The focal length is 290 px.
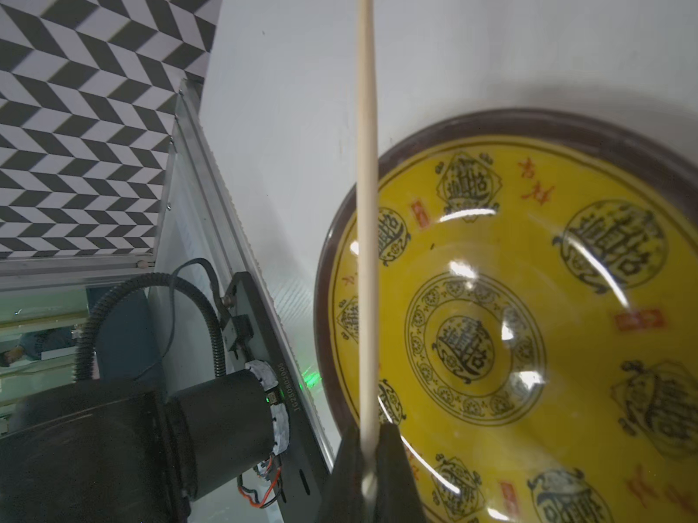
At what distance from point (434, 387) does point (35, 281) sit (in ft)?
1.73

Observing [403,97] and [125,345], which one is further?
[125,345]

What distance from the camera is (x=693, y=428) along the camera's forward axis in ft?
0.22

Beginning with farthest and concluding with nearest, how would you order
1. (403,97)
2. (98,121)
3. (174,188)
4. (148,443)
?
(174,188), (98,121), (148,443), (403,97)

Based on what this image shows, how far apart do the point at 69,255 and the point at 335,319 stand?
1.549ft

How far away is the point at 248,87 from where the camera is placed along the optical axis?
0.738 ft

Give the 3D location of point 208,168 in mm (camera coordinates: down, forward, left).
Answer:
(-82, 284, 134)

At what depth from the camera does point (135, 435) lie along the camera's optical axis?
0.482 feet

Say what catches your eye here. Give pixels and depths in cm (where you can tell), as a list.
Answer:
- yellow patterned plate [549,317]: 8.9 cm
- disposable chopsticks [366,217]

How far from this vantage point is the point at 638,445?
75 mm

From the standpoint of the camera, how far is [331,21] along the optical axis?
0.16m

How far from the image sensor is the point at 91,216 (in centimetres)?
38.6

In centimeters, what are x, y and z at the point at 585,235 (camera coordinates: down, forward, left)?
(-0.7, 8.0, -6.5)

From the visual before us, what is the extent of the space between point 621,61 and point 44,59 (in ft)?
1.26

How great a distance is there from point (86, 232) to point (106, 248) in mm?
41

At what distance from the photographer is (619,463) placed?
7.8 centimetres

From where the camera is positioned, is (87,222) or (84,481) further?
(87,222)

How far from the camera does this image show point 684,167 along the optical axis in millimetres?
67
